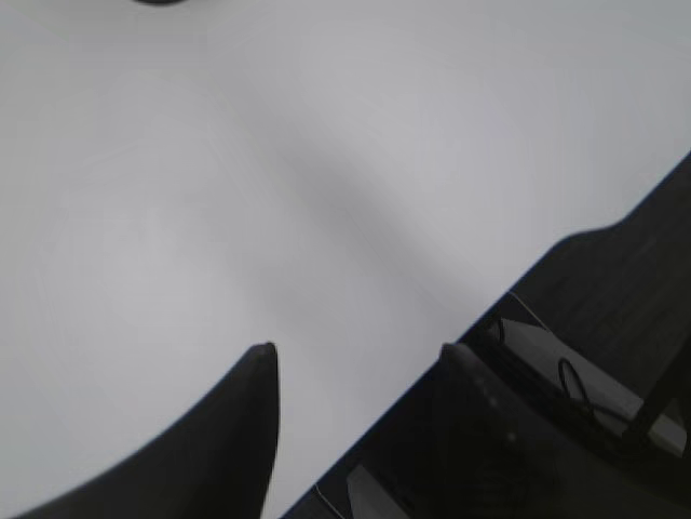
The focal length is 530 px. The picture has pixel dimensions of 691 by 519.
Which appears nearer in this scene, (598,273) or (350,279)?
(350,279)

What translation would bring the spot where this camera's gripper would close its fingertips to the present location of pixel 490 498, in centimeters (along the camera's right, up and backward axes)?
(2.0, -0.4, 3.7)

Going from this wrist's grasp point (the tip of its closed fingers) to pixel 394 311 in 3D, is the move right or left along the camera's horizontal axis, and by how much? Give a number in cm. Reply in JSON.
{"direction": "right", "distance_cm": 3.3}

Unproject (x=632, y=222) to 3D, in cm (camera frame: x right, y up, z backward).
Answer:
(58.8, 3.9, -110.0)

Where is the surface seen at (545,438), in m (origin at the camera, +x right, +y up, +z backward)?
(0.030, -0.030, -0.081)

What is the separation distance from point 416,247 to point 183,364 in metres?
0.183

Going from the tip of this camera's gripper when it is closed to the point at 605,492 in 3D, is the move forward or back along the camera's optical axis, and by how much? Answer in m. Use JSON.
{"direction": "back", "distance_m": 0.054}

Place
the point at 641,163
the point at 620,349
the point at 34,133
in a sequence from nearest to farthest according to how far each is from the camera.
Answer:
the point at 34,133 < the point at 641,163 < the point at 620,349

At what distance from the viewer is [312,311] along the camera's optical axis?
377 mm

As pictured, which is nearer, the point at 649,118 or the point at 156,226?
the point at 156,226

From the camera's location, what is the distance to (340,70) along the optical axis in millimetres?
392

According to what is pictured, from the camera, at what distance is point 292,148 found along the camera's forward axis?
0.383 metres

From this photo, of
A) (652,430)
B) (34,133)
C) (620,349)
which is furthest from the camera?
(620,349)

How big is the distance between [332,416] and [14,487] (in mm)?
211

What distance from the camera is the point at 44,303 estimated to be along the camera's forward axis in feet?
1.170

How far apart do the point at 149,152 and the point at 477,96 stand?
24.3 centimetres

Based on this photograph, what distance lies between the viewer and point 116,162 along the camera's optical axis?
368mm

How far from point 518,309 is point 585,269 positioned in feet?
0.760

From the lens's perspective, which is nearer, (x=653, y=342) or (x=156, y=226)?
(x=156, y=226)

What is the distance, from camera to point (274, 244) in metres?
0.377

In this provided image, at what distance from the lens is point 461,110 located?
401 millimetres

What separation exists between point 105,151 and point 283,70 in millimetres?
136

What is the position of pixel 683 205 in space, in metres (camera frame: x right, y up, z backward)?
(0.702, 0.073, -1.113)

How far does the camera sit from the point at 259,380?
99mm

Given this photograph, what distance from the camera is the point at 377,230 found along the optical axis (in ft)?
1.267

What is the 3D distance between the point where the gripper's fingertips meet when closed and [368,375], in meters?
0.266

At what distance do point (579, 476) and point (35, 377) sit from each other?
0.373 m
